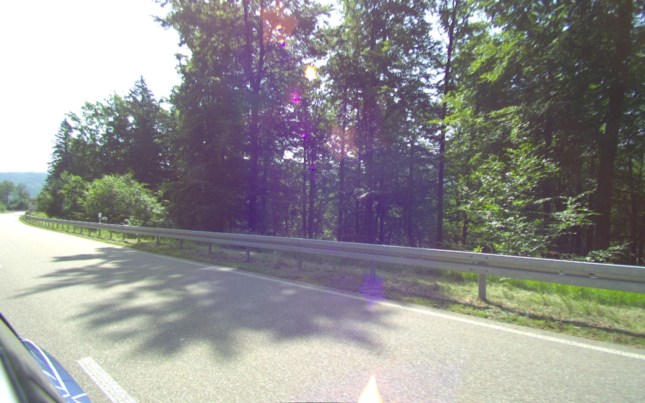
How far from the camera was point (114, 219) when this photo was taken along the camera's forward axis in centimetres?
3527

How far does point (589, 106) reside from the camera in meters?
12.1

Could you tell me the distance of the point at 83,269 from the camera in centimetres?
843

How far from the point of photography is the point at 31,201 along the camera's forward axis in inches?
2788

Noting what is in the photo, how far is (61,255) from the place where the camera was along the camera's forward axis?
11.3 m

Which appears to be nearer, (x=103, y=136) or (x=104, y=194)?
(x=104, y=194)

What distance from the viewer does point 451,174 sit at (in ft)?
84.5

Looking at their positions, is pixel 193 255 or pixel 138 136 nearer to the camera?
pixel 193 255

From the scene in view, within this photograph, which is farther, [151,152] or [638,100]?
[151,152]

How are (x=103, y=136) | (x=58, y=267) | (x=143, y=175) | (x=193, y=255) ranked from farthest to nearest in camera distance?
(x=103, y=136) → (x=143, y=175) → (x=193, y=255) → (x=58, y=267)

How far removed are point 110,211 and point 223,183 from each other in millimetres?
18064

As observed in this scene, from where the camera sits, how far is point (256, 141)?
29239 millimetres

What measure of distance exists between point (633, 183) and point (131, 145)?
66.2m

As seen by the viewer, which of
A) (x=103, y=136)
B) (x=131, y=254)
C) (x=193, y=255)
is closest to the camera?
(x=193, y=255)

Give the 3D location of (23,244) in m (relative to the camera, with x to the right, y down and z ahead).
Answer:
(-13.18, 1.92, 15.00)

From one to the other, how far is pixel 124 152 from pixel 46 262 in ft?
189

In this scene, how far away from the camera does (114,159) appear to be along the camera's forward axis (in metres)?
67.0

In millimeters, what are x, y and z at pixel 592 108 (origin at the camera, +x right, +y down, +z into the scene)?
(9656, -3122, 11778)

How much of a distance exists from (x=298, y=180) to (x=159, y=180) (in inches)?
1029

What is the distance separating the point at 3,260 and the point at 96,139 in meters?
66.1

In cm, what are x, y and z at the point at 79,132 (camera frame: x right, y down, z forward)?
(-4492, -1244, 6335)

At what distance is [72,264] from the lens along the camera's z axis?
30.2 ft

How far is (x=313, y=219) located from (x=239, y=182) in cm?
1847
